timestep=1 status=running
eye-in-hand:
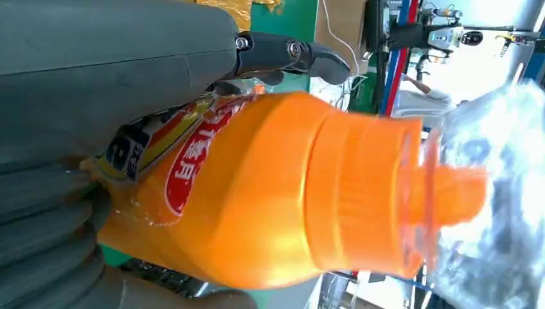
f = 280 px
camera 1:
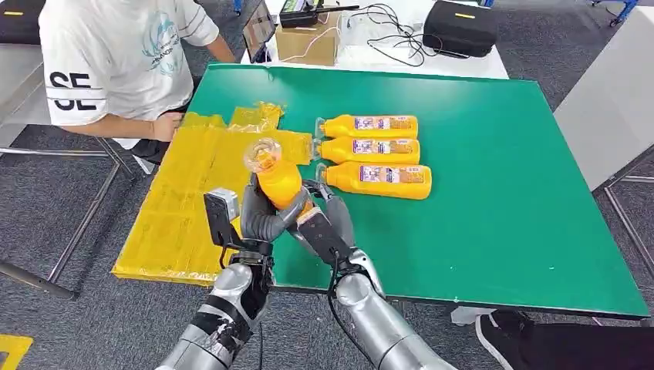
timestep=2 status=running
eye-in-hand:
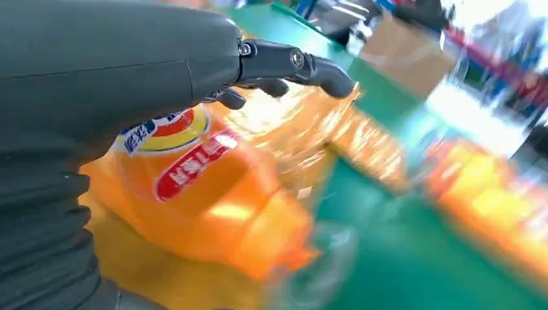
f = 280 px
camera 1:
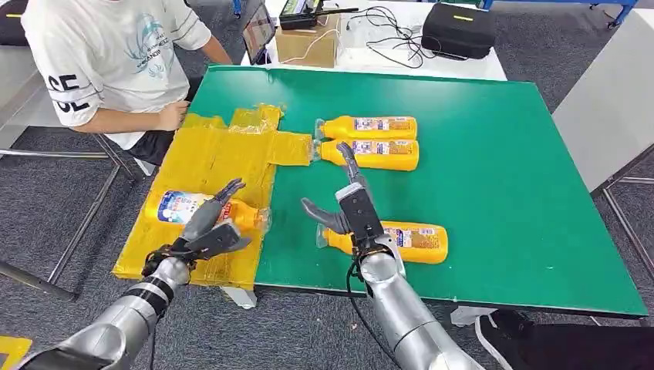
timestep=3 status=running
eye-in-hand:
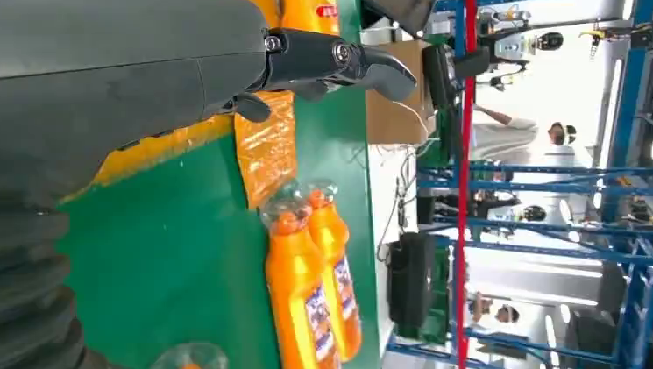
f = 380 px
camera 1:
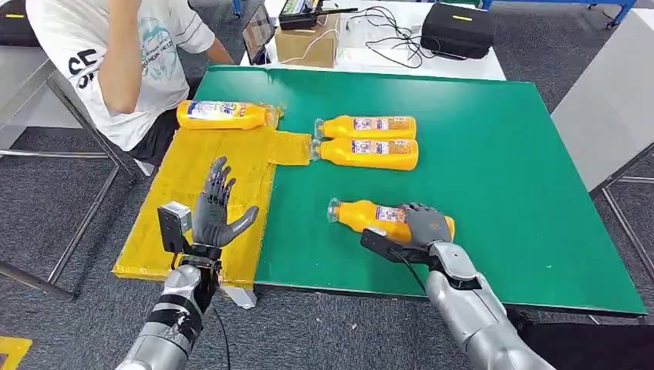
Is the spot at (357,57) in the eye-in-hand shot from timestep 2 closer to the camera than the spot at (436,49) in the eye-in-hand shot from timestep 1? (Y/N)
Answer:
Y
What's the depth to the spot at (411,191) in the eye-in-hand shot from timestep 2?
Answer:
Around 0.36 m
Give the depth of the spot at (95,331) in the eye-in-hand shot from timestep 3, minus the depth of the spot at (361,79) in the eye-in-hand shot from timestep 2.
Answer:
-0.32 m
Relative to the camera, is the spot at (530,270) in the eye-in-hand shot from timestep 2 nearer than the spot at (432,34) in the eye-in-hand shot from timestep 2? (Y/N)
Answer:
Y
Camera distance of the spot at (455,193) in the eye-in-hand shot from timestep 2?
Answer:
Around 0.34 m
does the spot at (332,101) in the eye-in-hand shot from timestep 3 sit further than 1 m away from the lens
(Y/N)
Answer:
N
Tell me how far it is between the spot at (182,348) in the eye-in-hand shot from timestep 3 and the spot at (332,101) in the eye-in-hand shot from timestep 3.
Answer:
Around 0.45 m
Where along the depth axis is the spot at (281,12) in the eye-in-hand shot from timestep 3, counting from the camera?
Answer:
Around 0.47 m
